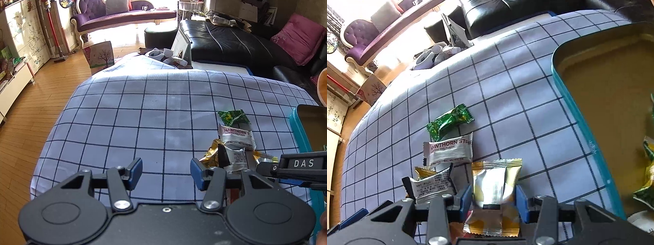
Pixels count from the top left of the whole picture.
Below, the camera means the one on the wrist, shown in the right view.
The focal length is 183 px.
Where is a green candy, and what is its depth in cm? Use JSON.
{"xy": [449, 122], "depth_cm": 21.4}
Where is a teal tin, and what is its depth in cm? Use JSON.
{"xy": [576, 113], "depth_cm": 15.7}
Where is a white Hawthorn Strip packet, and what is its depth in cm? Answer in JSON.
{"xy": [449, 149], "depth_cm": 20.2}
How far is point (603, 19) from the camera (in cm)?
20.5
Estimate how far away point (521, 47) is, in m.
0.235
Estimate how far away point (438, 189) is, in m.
0.172
